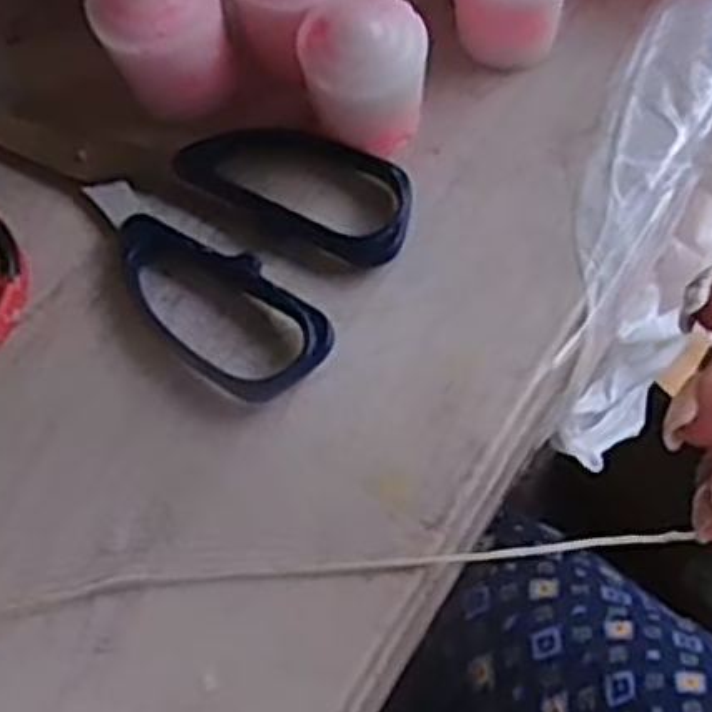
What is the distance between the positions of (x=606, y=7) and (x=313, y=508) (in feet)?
0.662

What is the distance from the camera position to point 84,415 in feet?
1.122

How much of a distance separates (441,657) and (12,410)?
22.0cm

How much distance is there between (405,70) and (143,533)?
15.5cm

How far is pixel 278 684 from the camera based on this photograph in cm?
31.0

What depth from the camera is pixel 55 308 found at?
0.355 metres

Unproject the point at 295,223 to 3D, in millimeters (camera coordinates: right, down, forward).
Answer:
(-18, -41, 354)

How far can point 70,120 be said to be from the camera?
379mm

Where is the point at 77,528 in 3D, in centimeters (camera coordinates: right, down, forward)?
(-7.8, 4.9, 32.8)

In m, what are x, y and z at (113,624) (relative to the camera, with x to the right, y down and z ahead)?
(-0.066, 0.074, 0.316)

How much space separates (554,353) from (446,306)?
0.037 m

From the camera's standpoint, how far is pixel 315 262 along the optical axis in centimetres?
35.2

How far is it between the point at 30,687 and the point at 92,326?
0.107 meters

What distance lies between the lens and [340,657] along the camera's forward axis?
0.312 m

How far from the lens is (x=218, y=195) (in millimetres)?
361

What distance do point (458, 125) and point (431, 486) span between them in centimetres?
12.2

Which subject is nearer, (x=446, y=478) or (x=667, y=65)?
(x=446, y=478)

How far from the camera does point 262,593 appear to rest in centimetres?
31.8

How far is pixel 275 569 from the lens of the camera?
1.048 feet

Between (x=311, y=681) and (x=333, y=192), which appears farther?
(x=333, y=192)
